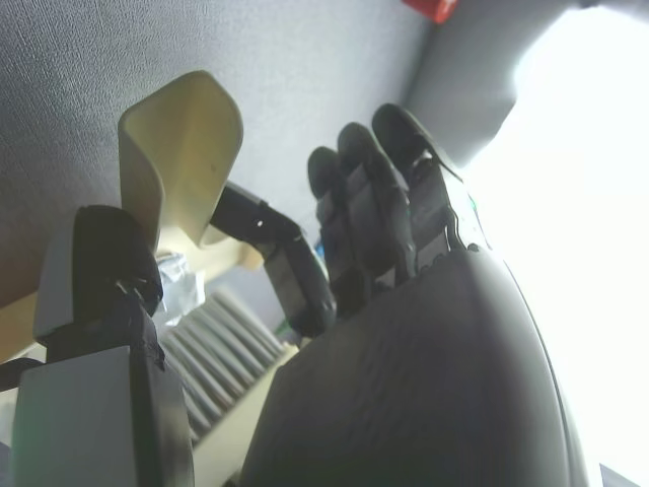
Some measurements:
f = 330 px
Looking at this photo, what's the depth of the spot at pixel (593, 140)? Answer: approx. 0.291 m
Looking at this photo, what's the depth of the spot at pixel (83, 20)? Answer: approx. 0.098 m
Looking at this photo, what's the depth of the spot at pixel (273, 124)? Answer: approx. 0.211 m
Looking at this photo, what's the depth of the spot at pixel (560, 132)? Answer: approx. 0.301 m
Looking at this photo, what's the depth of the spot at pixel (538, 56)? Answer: approx. 0.265 m
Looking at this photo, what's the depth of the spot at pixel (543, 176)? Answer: approx. 0.343 m
